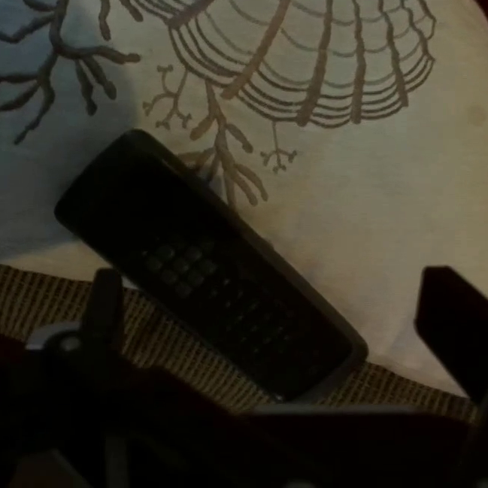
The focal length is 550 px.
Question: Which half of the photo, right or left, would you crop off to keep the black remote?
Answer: right

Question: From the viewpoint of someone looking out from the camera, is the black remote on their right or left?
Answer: left

